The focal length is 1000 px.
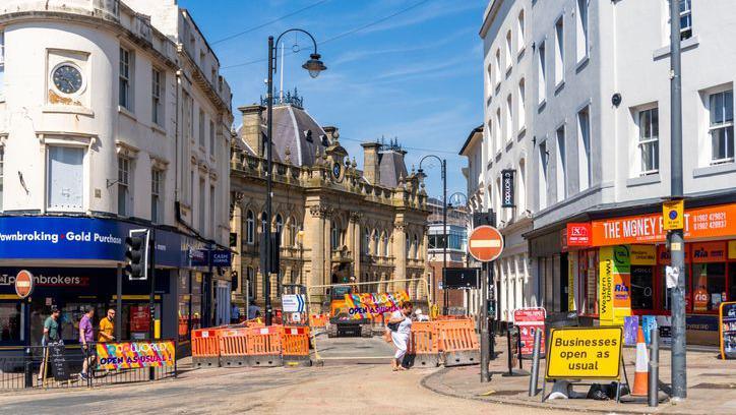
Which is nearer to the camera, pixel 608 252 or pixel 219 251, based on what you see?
pixel 608 252

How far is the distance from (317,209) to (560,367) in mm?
64466

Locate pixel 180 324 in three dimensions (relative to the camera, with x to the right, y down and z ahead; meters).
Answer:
(-5.89, 3.69, 31.42)

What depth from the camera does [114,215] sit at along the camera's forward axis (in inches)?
1003

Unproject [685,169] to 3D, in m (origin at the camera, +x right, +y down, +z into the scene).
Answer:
(7.39, -0.89, 23.27)

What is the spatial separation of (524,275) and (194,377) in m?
18.8

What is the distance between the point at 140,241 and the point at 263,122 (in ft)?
186

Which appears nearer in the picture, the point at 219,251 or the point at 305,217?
the point at 219,251

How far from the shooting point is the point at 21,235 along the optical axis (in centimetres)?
2398

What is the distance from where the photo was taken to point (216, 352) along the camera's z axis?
86.0 ft

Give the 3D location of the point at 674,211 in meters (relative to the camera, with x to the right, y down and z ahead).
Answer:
(4.47, 0.05, 14.58)

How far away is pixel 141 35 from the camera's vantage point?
27484mm

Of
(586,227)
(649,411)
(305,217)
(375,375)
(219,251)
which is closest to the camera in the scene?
(649,411)

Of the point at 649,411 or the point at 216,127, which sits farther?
the point at 216,127

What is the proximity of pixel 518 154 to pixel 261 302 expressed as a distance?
34611 millimetres

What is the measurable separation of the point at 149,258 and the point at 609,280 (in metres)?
12.0

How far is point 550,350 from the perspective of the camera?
15.0 metres

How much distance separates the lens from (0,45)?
83.5 feet

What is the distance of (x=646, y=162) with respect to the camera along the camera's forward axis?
2464 cm

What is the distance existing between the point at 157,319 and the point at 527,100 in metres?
15.9

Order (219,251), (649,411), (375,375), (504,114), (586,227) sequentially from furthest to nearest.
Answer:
(504,114) > (219,251) > (586,227) > (375,375) > (649,411)

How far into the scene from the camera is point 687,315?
2414 cm

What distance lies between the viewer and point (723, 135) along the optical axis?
2270 centimetres
